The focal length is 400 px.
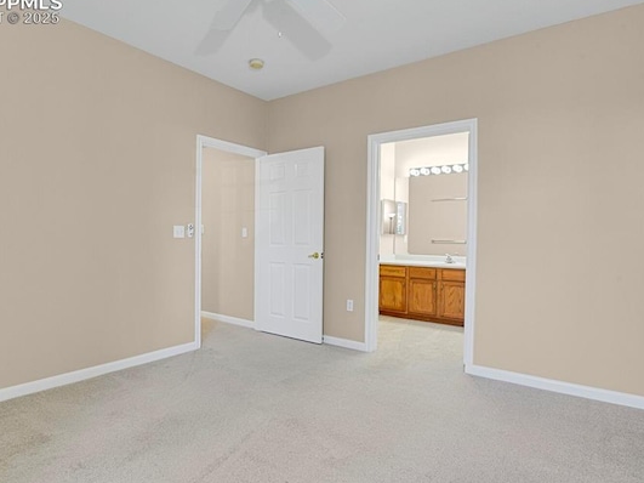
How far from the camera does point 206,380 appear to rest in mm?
3050

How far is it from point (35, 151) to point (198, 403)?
211 centimetres

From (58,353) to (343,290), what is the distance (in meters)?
2.56

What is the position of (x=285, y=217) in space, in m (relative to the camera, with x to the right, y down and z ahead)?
(-0.41, -0.26, 4.45)

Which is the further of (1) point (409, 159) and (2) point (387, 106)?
(1) point (409, 159)

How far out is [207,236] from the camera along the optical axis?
531 centimetres

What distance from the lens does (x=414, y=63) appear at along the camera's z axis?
147 inches

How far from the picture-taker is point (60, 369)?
2.87 m

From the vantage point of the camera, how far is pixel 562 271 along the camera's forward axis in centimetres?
306

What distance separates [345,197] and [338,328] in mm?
1366

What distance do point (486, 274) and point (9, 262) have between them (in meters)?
3.57

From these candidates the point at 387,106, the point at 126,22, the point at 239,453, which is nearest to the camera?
the point at 239,453

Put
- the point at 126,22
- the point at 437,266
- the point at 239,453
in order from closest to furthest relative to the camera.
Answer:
1. the point at 239,453
2. the point at 126,22
3. the point at 437,266

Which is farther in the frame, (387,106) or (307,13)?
(387,106)

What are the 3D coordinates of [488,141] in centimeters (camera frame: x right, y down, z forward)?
(135, -82, 335)

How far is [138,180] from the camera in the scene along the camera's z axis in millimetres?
3382

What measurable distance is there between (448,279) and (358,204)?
1832mm

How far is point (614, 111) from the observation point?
114 inches

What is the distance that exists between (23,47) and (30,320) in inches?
75.4

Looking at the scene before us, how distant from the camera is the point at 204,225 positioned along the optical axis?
210 inches

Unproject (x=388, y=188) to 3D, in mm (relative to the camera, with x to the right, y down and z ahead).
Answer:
(1005, -806, 6176)

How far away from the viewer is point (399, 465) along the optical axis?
2.02 meters

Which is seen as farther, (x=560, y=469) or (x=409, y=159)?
(x=409, y=159)
